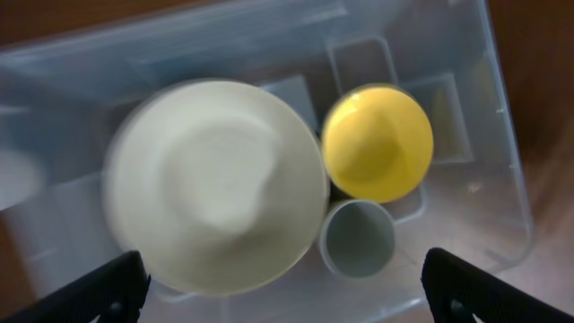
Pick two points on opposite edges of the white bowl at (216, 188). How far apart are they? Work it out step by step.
Real size ≈ 20.4 cm
Opposite edges: (138, 109), (293, 264)
Size in pixels = √((293 - 138)² + (264 - 109)²) = 219 px
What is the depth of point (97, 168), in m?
0.29
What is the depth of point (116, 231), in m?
0.27
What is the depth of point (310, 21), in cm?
26.9
